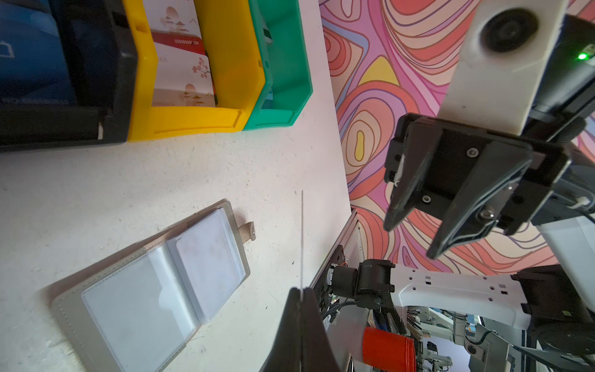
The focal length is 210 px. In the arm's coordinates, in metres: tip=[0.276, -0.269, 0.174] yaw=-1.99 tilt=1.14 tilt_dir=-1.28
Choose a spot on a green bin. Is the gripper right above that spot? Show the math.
Green bin: at (288, 79)
Spot straight below the gripper: (135, 266)
Offset right in the image ≈ 0.162 m
Offset up in the image ≈ 0.240 m
Image right, in the arm's axes = (cos(yaw), sin(yaw)) = (cos(-1.99), sin(-1.99)) = (-0.407, -0.913)
Image up, in the arm's axes = (-sin(yaw), cos(yaw)) = (0.913, -0.407)
Move = offset right × image right + offset up × image up = 0.162 × (-0.407, -0.913) + 0.240 × (0.913, -0.407) = (0.153, -0.246) m
Goal = tip + move = (0.276, -0.269) + (0.153, -0.246) = (0.429, -0.515) m
Length of the move = √(0.153² + (-0.246)²) = 0.290 m
Lined up (within 0.02 m)? 0.290 ≥ 0.02, so no
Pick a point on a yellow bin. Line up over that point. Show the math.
Yellow bin: at (226, 24)
Spot straight below the gripper: (135, 266)
Offset right in the image ≈ 0.037 m
Offset up in the image ≈ 0.224 m
Image right, in the arm's axes = (cos(yaw), sin(yaw)) = (cos(-1.99), sin(-1.99)) = (-0.407, -0.913)
Image up, in the arm's axes = (-sin(yaw), cos(yaw)) = (0.913, -0.407)
Move = offset right × image right + offset up × image up = 0.037 × (-0.407, -0.913) + 0.224 × (0.913, -0.407) = (0.189, -0.125) m
Goal = tip + move = (0.276, -0.269) + (0.189, -0.125) = (0.465, -0.394) m
Length of the move = √(0.189² + (-0.125)²) = 0.227 m
Lined up before moving (within 0.02 m)? 0.227 ≥ 0.02, so no
